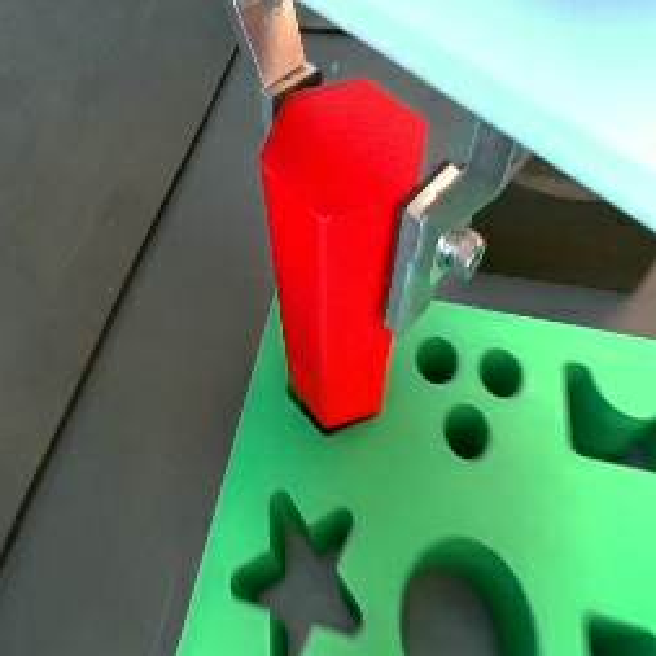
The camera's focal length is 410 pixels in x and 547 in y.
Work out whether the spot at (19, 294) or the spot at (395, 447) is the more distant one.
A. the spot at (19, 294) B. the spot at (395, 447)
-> A.
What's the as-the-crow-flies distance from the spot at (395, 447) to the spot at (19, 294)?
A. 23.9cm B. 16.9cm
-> A.
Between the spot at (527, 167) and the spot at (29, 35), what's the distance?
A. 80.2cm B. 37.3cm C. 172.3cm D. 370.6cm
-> B.
